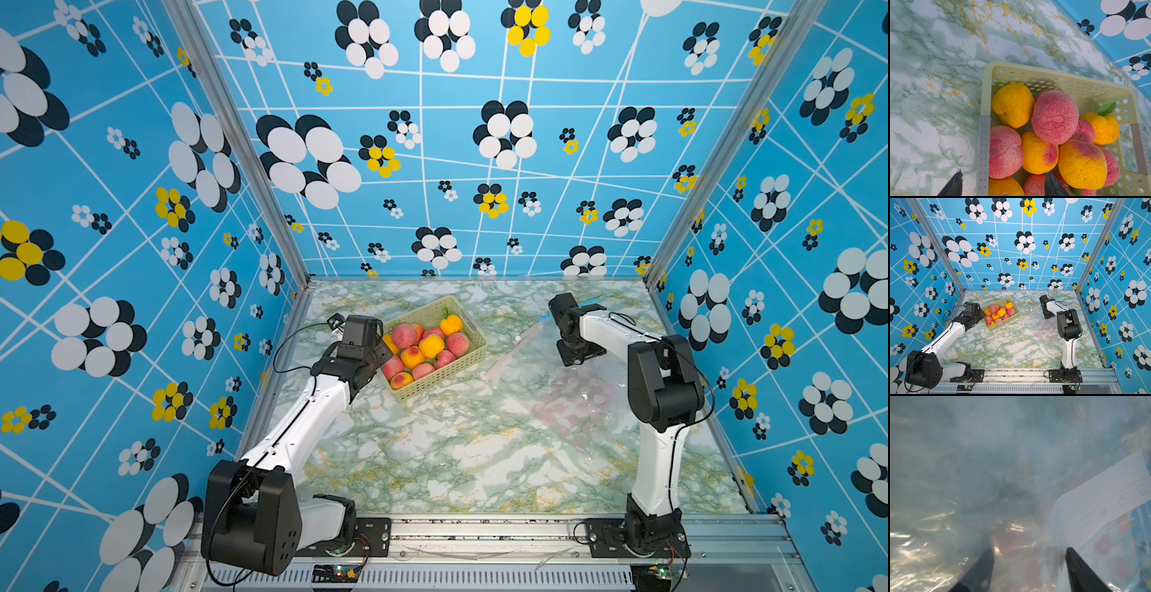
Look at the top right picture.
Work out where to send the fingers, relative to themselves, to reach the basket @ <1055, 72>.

3.3 in to the right, 0.9 in up and 5.9 in forward

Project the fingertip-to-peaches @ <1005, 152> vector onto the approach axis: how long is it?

Around 3.1 in

